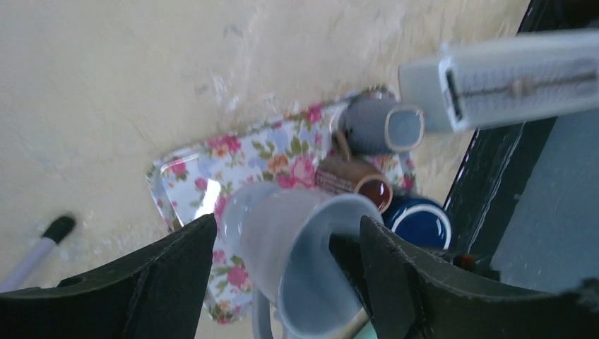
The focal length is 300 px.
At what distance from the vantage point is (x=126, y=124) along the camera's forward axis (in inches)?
12.25

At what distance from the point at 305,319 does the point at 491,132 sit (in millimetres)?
368

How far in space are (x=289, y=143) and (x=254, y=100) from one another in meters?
0.061

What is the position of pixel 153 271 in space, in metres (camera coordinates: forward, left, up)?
(0.084, 0.042, -0.028)

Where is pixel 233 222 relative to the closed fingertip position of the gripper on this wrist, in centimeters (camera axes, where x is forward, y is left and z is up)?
(20.3, 7.4, -3.4)

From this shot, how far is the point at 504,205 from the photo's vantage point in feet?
1.428

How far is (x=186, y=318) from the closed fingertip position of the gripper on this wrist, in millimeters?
60

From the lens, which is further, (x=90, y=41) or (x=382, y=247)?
(x=90, y=41)

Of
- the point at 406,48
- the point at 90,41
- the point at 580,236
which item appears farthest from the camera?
the point at 580,236

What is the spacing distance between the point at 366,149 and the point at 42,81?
324 millimetres

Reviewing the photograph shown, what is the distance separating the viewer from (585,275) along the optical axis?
1.630ft

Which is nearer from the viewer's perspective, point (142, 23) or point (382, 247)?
point (382, 247)

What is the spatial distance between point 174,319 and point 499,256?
19.35 inches

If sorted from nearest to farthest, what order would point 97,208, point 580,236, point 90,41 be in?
point 90,41 < point 97,208 < point 580,236

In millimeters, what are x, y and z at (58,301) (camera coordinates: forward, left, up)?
(52, 42, -22)

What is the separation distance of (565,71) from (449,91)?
10.1 cm

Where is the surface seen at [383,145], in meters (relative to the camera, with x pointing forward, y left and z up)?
(0.288, -0.076, 0.025)

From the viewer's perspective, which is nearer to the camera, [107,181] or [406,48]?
[107,181]

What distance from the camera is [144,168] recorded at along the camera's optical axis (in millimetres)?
323

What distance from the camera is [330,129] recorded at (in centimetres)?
35.8

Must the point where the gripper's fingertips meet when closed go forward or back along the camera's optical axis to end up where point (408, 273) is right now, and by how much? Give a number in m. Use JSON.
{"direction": "back", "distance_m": 0.067}

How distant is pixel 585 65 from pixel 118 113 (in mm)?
404

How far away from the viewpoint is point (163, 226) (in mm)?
338

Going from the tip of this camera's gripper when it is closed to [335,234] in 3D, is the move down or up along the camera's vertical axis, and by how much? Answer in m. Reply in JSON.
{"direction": "down", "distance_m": 0.020}

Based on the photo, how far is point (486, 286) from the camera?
66 millimetres

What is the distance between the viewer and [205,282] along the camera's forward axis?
0.129 m

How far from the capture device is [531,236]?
0.457 m
